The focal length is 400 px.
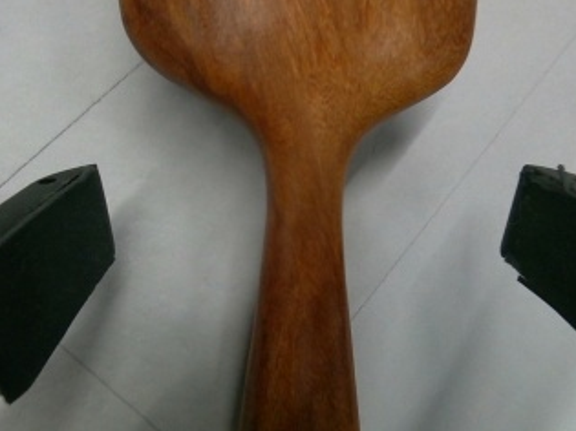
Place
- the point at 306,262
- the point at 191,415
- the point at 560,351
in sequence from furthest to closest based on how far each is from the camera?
the point at 560,351
the point at 191,415
the point at 306,262

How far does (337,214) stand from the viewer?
7.3cm

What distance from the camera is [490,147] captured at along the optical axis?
5.04 inches

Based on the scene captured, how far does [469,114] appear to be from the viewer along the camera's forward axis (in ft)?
0.420

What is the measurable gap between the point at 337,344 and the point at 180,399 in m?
0.054

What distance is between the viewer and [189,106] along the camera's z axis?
112 mm

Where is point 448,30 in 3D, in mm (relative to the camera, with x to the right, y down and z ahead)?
(31, -36, 76)

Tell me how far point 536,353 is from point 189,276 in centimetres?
10.8

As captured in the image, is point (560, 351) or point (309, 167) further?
point (560, 351)

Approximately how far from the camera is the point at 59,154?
10.4 cm

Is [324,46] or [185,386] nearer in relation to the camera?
[324,46]

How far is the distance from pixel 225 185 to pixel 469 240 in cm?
7.6

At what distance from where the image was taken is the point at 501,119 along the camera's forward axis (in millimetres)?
130

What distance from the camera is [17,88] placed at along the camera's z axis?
104mm

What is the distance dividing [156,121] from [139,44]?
4.2 centimetres

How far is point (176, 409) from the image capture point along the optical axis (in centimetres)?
10.1

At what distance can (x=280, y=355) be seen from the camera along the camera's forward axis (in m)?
0.070

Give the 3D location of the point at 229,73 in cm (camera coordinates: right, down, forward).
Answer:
(-1.0, -2.5, 7.0)

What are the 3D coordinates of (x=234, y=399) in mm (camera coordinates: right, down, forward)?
(-14, 49, 104)

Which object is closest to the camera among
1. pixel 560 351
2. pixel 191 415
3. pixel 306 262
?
pixel 306 262

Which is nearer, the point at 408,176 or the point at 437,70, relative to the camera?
the point at 437,70

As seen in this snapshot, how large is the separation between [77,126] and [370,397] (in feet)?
0.360

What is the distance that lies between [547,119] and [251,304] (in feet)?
0.378
